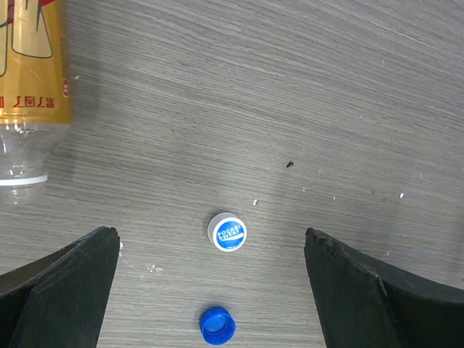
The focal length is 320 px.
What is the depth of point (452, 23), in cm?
30.1
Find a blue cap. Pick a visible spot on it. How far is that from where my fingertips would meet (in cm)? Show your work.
Where the fingertips would meet: at (210, 237), depth ~ 14.9 cm
Blue cap: at (216, 323), depth ~ 28.6 cm
Forward = object depth - fingertip depth = 28.6 - 14.9 = 13.7 cm
Right of the fingertips ~ 0.2 cm
Down from the fingertips ~ 9.4 cm
Straight-line distance = sqrt(forward**2 + right**2 + down**2) = sqrt(13.7**2 + 0.2**2 + 9.4**2) = 16.6 cm
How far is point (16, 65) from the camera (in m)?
0.16
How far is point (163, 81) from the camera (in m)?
0.24
